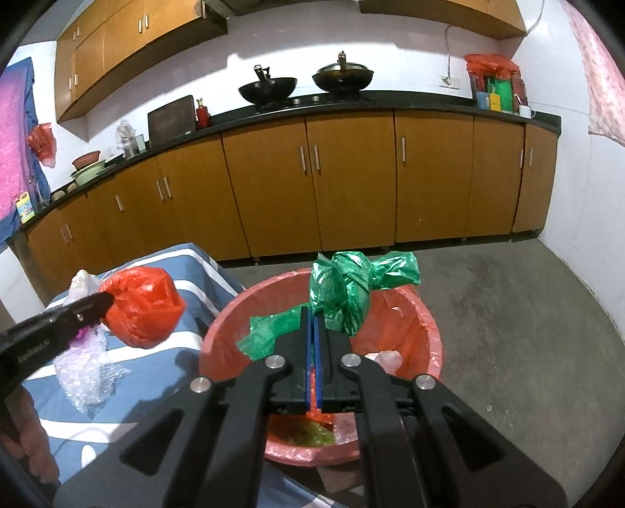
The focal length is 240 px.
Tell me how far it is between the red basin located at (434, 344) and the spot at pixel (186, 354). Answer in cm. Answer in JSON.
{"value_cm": 29.3}
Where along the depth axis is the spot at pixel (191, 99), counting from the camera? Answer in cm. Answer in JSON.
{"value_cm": 124.2}
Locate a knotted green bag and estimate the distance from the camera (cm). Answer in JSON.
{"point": [344, 289], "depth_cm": 13.5}
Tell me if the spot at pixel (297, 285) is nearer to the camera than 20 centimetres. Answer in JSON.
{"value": false}
